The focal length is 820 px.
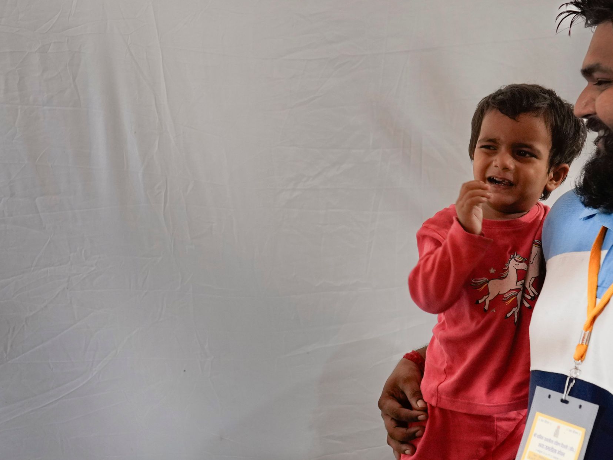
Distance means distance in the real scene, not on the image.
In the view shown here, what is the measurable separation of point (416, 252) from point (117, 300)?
78 cm

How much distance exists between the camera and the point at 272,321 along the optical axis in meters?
2.13

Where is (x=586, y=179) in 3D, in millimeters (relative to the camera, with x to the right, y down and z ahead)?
(421, -78, 1238)

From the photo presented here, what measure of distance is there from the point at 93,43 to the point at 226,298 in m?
0.70

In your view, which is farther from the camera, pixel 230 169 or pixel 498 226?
pixel 230 169

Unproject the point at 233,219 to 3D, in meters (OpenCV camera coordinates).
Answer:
(-0.18, -0.03, 2.05)

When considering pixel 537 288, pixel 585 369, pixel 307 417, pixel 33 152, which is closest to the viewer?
pixel 585 369

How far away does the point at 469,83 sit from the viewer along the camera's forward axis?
2116 millimetres

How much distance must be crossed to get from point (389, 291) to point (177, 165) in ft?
2.18

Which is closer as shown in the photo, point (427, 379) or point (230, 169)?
point (427, 379)

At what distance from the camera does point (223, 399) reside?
6.97 ft

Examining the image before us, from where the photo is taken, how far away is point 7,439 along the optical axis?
1.96 meters

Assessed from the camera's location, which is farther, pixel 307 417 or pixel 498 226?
pixel 307 417

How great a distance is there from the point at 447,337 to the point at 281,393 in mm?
635

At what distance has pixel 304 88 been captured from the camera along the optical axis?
2.05 meters

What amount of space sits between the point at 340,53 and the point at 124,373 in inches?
37.5

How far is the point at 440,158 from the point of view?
7.08ft

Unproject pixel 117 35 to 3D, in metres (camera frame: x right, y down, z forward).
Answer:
(-0.44, -0.46, 1.90)

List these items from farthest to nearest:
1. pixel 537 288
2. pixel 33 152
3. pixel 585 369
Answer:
pixel 33 152 → pixel 537 288 → pixel 585 369

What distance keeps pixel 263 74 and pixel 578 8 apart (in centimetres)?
89

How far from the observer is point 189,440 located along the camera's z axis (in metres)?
2.12

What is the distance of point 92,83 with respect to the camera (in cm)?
189

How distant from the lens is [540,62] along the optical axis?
2134mm
